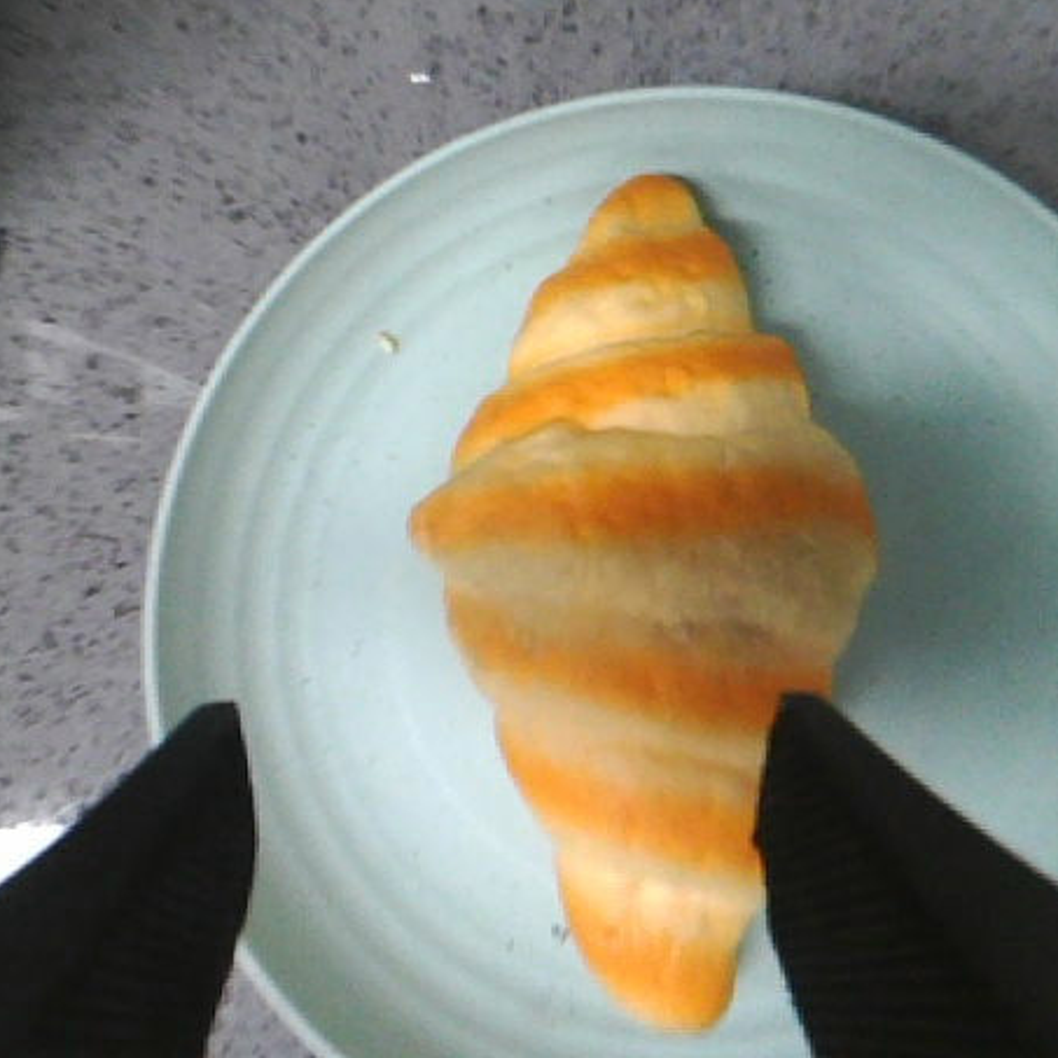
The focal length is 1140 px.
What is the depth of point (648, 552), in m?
0.187
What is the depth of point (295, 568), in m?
0.239
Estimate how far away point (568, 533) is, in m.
0.188
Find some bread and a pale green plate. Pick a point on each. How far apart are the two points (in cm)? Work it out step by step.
Bread: at (645, 531), depth ≈ 18.7 cm
Pale green plate: at (1056, 659), depth ≈ 22.3 cm
Gap across the image ≈ 8.7 cm
Depth gap = 22.3 - 18.7 = 3.6 cm
Total distance = √(gap across the image² + depth gap²) = √(8.7² + 3.6²) = 9.4 cm
